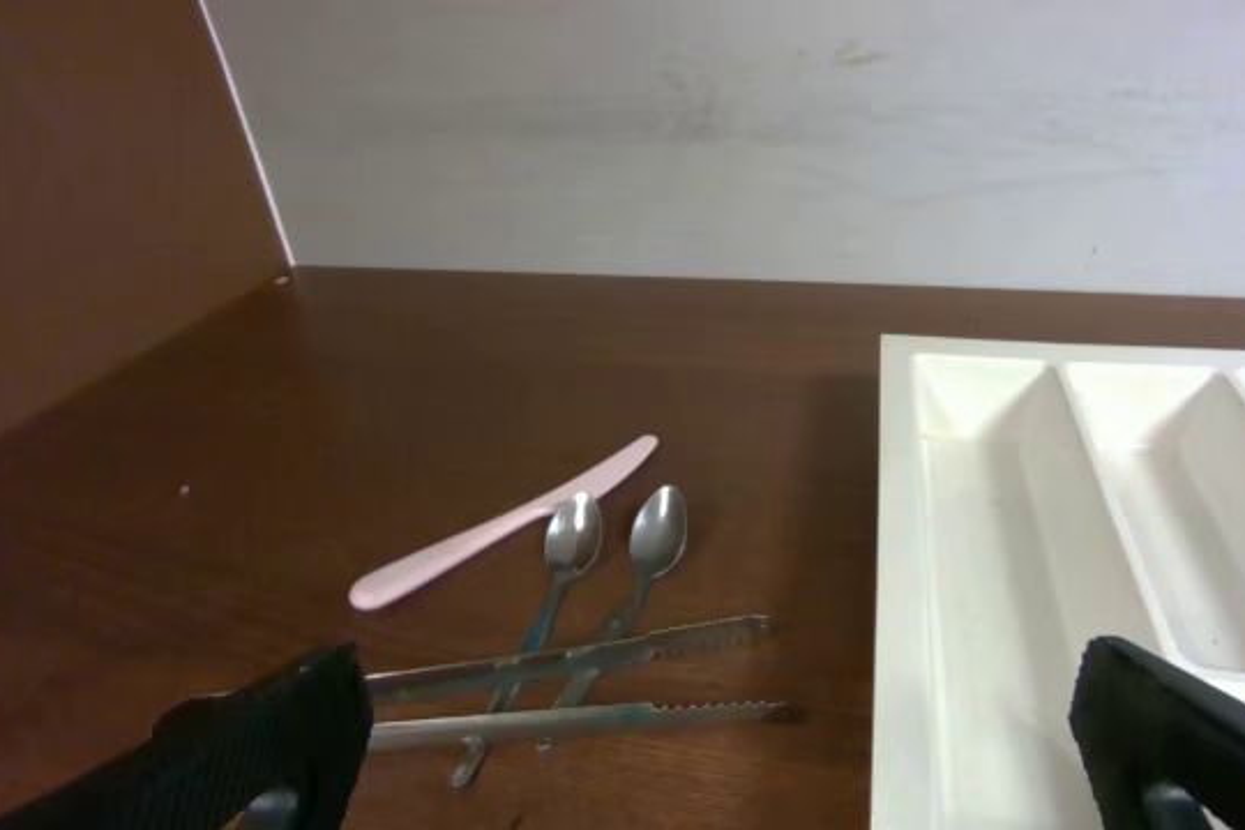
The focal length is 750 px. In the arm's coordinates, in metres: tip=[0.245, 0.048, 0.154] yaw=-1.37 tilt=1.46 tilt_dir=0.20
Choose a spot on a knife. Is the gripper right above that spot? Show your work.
Knife: at (393, 579)
Going straight down, the gripper lands: below the picture
Gap right in the picture ≈ -0.159 m
Gap up in the picture ≈ 0.190 m
Picture right, in the arm's axes = (cos(yaw), sin(yaw)) = (cos(-1.37), sin(-1.37)) = (0.199, -0.980)
Picture up, in the arm's axes = (-sin(yaw), cos(yaw)) = (0.980, 0.199)
Move = gap right * picture right + gap up * picture up = -0.159 * (0.199, -0.980) + 0.190 * (0.980, 0.199) = (0.155, 0.194) m
Target = tip + move = (0.245, 0.048) + (0.155, 0.194) = (0.400, 0.242) m
Length of the move = sqrt(0.155^2 + 0.194^2) = 0.248 m
Lined up (within 0.02 m)? 0.248 >= 0.02, so no
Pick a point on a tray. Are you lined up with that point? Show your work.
Tray: at (1105, 506)
Going straight down, the gripper lands: below the picture
Gap right in the picture ≈ 0.152 m
Gap up in the picture ≈ 0.175 m
Picture right, in the arm's axes = (cos(yaw), sin(yaw)) = (cos(-1.37), sin(-1.37)) = (0.199, -0.980)
Picture up, in the arm's axes = (-sin(yaw), cos(yaw)) = (0.980, 0.199)
Move = gap right * picture right + gap up * picture up = 0.152 * (0.199, -0.980) + 0.175 * (0.980, 0.199) = (0.202, -0.114) m
Target = tip + move = (0.245, 0.048) + (0.202, -0.114) = (0.447, -0.066) m
Length of the move = sqrt(0.202^2 + (-0.114)^2) = 0.232 m
Lined up (within 0.02 m)? 0.232 >= 0.02, so no
